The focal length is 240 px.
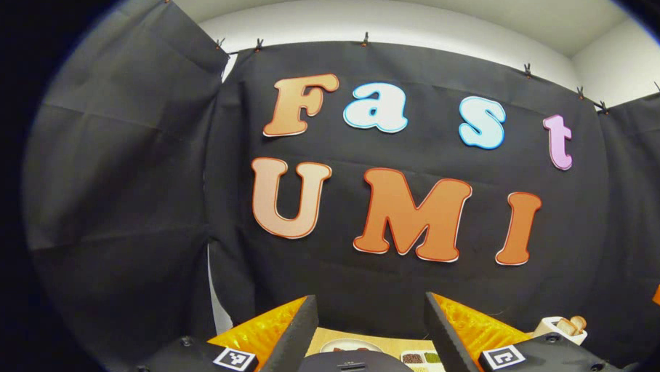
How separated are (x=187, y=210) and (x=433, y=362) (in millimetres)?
1105

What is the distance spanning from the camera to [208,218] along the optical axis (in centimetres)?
95.4

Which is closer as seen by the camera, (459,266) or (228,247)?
(459,266)

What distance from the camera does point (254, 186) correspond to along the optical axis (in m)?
0.899

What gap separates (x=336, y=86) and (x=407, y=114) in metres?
0.307

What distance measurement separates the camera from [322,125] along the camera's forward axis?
827 mm

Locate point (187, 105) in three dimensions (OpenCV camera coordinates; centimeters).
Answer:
(-62.4, -39.1, 81.2)

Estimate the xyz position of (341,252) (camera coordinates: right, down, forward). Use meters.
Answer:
(0.037, 0.255, 0.761)

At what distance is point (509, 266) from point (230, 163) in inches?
47.76

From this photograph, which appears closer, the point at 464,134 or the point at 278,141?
the point at 464,134

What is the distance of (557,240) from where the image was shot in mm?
500

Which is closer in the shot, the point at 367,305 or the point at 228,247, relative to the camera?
the point at 367,305

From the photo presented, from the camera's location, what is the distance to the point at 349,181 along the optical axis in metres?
0.769

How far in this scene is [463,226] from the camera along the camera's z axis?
2.081ft

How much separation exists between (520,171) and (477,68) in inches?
19.09

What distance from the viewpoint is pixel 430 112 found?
2.305ft

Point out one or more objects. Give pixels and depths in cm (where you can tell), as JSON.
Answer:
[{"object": "white chopstick holder", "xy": [560, 329]}, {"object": "plate", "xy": [351, 346], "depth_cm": 52.4}]

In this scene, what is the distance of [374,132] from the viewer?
765mm
